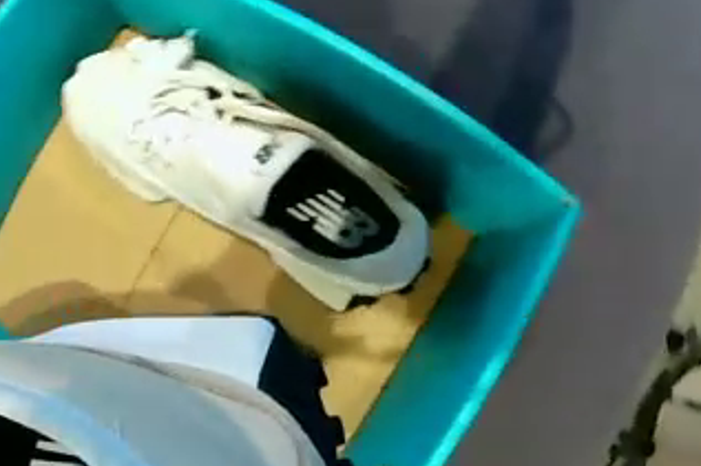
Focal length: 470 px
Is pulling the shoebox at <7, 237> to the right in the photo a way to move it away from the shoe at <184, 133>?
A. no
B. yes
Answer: A
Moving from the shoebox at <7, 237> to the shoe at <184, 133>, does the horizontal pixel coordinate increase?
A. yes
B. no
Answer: A
